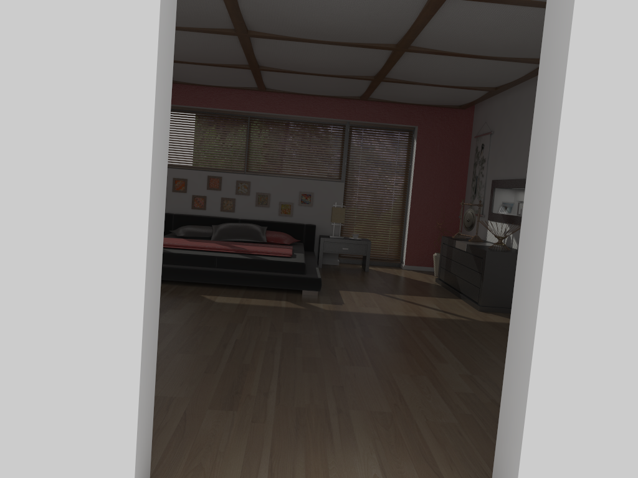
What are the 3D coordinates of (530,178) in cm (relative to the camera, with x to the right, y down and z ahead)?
(70, -20, 184)

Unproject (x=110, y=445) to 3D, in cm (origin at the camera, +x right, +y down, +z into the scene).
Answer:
(-64, 63, 169)

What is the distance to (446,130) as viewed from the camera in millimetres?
8015

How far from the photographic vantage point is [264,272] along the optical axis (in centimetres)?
560

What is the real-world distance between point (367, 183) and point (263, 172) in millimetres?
1540

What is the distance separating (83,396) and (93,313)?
10.2 inches

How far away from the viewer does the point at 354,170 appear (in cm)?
820

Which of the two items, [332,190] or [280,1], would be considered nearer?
[280,1]

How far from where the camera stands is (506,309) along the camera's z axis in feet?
18.0

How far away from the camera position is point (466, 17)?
12.7 feet

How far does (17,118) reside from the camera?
5.23ft

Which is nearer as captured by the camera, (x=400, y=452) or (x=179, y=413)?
(x=400, y=452)

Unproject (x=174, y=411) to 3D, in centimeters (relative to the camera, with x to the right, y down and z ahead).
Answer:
(-67, 80, 255)

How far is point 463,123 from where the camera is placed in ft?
26.3

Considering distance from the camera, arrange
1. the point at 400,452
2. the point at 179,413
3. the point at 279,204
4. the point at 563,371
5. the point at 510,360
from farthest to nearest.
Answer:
the point at 279,204
the point at 179,413
the point at 400,452
the point at 510,360
the point at 563,371

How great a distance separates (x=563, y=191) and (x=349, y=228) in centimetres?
661

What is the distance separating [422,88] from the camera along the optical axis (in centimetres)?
651

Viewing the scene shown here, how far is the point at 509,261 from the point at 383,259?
301 centimetres

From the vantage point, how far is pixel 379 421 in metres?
2.62

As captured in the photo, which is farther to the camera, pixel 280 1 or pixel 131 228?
pixel 280 1

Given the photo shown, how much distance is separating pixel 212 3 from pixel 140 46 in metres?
2.71

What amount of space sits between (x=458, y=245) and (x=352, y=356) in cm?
318

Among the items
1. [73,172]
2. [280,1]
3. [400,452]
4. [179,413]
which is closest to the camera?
[73,172]
